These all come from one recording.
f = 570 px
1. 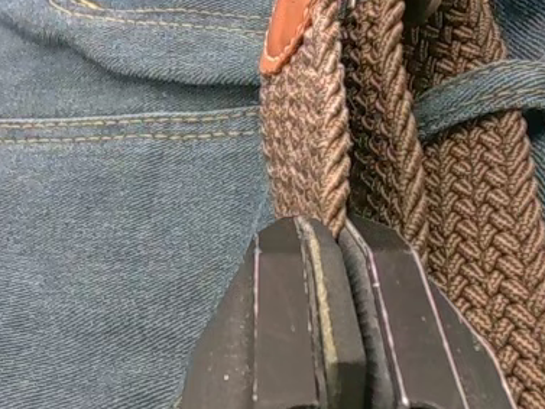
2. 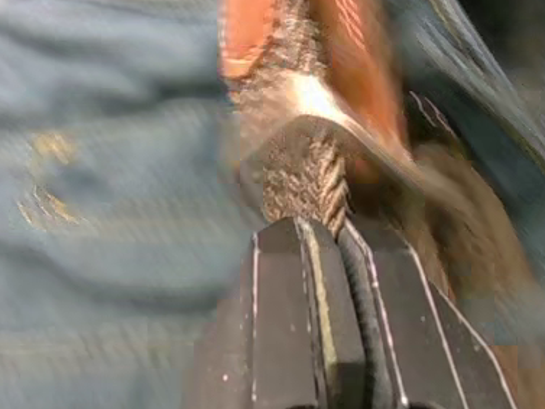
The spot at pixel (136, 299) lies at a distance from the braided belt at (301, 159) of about 8.7 cm.
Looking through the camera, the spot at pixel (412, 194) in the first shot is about 10.0 cm away.
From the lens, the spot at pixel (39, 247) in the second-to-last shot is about 16.8 cm away.
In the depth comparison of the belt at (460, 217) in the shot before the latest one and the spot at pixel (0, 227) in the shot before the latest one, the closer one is the belt at (460, 217) in the shot before the latest one.
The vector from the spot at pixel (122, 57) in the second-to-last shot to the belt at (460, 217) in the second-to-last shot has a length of 12.4 cm.
